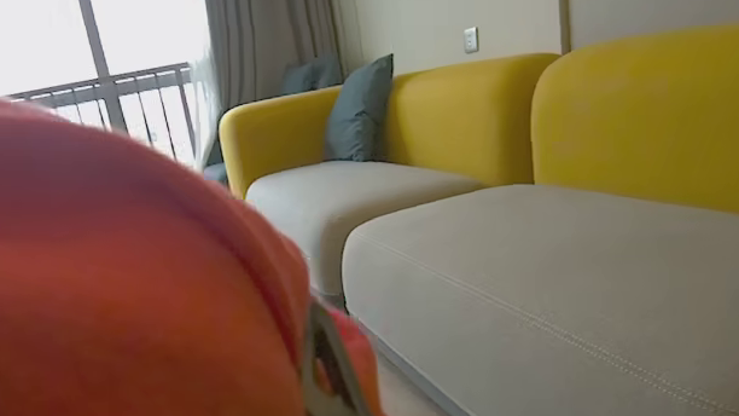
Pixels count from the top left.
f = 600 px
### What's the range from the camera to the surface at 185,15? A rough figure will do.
Its depth is about 3.4 m.

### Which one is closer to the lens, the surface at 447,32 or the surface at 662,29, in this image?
Closer: the surface at 662,29

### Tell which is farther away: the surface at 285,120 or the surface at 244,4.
the surface at 244,4

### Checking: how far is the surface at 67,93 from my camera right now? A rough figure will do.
Close to 3.2 m.

